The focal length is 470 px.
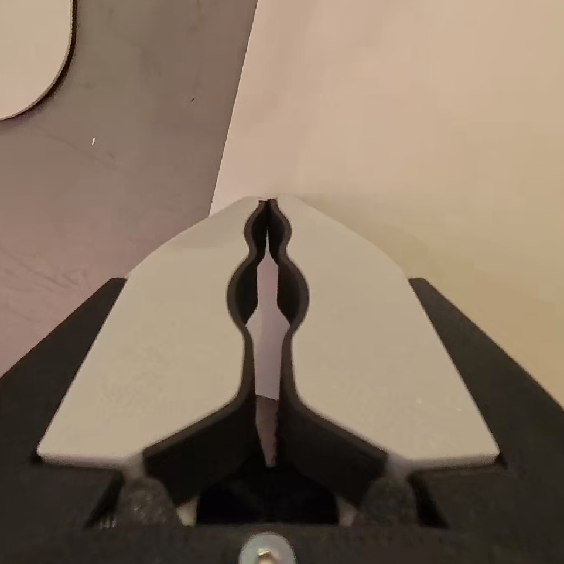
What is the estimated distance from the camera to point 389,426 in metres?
0.070

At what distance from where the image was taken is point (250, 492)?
15.1cm

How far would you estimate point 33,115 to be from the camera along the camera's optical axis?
0.508ft

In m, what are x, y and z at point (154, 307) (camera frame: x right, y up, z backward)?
(-0.024, -0.004, -0.087)

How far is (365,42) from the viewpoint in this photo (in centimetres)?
13.9

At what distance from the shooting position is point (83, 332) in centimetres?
8.2

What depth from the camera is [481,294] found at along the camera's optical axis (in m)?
0.139

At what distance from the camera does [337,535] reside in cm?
5.5

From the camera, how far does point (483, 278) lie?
0.455ft

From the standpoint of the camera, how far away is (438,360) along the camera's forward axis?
8.0 cm
